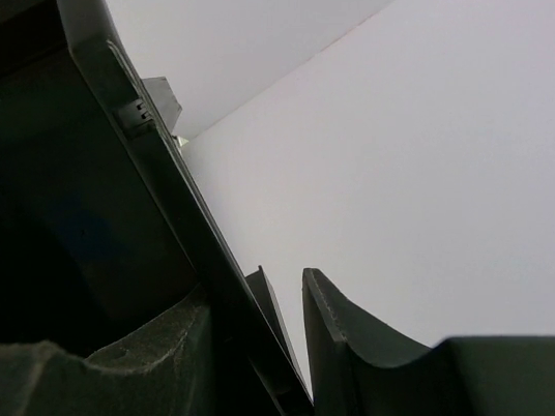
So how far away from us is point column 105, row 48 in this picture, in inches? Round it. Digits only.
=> 3
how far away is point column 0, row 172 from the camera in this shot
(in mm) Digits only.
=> 167
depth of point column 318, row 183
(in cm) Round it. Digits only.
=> 57
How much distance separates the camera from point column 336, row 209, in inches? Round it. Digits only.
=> 22
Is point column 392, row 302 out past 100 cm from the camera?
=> no
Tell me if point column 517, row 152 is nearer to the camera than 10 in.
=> no
